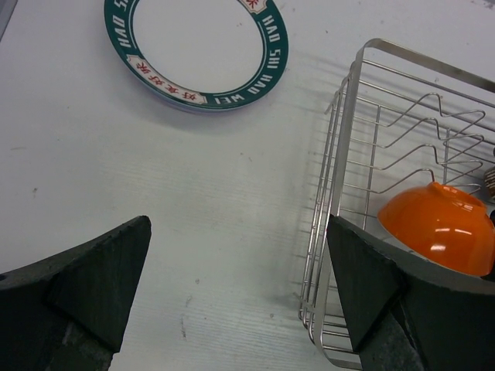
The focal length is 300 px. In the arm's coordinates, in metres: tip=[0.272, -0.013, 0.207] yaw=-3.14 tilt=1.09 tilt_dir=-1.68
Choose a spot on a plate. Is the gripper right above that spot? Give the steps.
Plate: pixel (226, 67)
Where the gripper would land: (204, 250)
Error right in the picture ~ 0.012 m
Error up in the picture ~ 0.206 m
Picture right, in the arm's axes = (cos(yaw), sin(yaw)) = (cos(-3.14), sin(-3.14)) = (-1.000, -0.002)
Picture up, in the arm's axes = (-sin(yaw), cos(yaw)) = (0.002, -1.000)
Move = error right * picture right + error up * picture up = 0.012 * (-1.000, -0.002) + 0.206 * (0.002, -1.000) = (-0.012, -0.206) m
Goal = tip + move = (0.272, -0.013) + (-0.012, -0.206) = (0.260, -0.219) m
Length of the move = sqrt((-0.012)**2 + (-0.206)**2) = 0.206 m
Lined up (within 0.02 m)? 0.206 >= 0.02, so no
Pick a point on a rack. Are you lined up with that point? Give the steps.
Rack: pixel (404, 141)
Where the gripper would land: (204, 250)
Error right in the picture ~ 0.270 m
Error up in the picture ~ 0.153 m
Picture right, in the arm's axes = (cos(yaw), sin(yaw)) = (cos(-3.14), sin(-3.14)) = (-1.000, -0.002)
Picture up, in the arm's axes = (-sin(yaw), cos(yaw)) = (0.002, -1.000)
Move = error right * picture right + error up * picture up = 0.270 * (-1.000, -0.002) + 0.153 * (0.002, -1.000) = (-0.270, -0.154) m
Goal = tip + move = (0.272, -0.013) + (-0.270, -0.154) = (0.002, -0.167) m
Length of the move = sqrt((-0.270)**2 + (-0.154)**2) = 0.311 m
Lined up (within 0.02 m)? 0.311 >= 0.02, so no
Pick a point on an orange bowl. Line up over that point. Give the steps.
Orange bowl: pixel (438, 220)
Where the gripper would land: (204, 250)
Error right in the picture ~ 0.211 m
Error up in the picture ~ 0.027 m
Picture right, in the arm's axes = (cos(yaw), sin(yaw)) = (cos(-3.14), sin(-3.14)) = (-1.000, -0.002)
Picture up, in the arm's axes = (-sin(yaw), cos(yaw)) = (0.002, -1.000)
Move = error right * picture right + error up * picture up = 0.211 * (-1.000, -0.002) + 0.027 * (0.002, -1.000) = (-0.211, -0.027) m
Goal = tip + move = (0.272, -0.013) + (-0.211, -0.027) = (0.061, -0.040) m
Length of the move = sqrt((-0.211)**2 + (-0.027)**2) = 0.213 m
Lined up before moving (within 0.02 m)? 0.213 >= 0.02, so no
